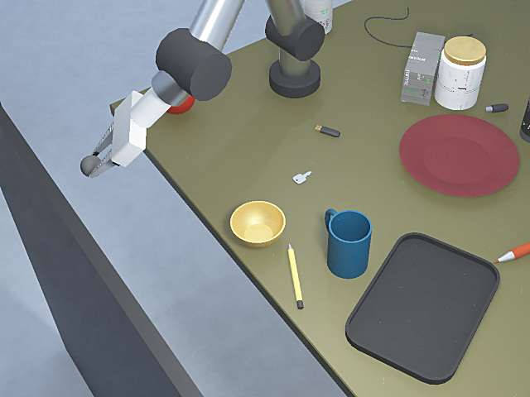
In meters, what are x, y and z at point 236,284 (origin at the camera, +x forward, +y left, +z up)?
(2.212, 0.081, -0.245)

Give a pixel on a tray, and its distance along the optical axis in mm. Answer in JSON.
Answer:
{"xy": [423, 308], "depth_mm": 1270}

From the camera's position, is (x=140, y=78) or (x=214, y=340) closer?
(x=214, y=340)

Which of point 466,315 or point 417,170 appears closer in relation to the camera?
point 466,315

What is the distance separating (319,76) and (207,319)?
32.28 inches

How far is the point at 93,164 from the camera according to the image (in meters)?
1.376

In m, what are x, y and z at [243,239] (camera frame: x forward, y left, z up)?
(1.329, 0.036, -0.070)

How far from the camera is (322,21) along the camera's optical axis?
1.741 m

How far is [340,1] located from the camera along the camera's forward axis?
314.1 centimetres

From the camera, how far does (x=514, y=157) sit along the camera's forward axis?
4.834 ft

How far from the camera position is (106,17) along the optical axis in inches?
122.26

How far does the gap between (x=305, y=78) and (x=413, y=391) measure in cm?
71.3

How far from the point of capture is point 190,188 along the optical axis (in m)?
1.466

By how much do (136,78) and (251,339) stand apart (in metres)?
1.193

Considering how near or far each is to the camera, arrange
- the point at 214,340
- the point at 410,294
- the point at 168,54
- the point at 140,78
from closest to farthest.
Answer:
1. the point at 168,54
2. the point at 410,294
3. the point at 214,340
4. the point at 140,78

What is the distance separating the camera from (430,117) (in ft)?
5.095

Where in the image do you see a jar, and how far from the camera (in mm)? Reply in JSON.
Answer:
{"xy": [460, 73], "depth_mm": 1518}

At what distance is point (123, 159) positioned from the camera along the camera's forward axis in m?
1.293

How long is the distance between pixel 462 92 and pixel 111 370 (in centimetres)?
85.6
